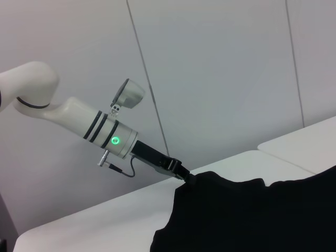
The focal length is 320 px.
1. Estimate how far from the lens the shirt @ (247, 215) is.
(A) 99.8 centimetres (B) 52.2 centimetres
(B) 52.2 centimetres
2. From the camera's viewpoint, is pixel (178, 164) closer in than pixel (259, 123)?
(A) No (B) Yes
(B) Yes
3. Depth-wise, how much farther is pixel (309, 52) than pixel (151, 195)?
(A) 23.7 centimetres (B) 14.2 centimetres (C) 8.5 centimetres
(B) 14.2 centimetres
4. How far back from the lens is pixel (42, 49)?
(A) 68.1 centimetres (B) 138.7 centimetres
(A) 68.1 centimetres
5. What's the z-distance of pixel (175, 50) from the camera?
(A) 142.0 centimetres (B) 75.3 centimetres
(B) 75.3 centimetres
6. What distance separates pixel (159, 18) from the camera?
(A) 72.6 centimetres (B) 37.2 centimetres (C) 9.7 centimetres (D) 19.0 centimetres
(A) 72.6 centimetres
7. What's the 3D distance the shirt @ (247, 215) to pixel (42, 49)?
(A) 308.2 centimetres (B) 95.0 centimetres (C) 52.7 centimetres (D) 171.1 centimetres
(C) 52.7 centimetres
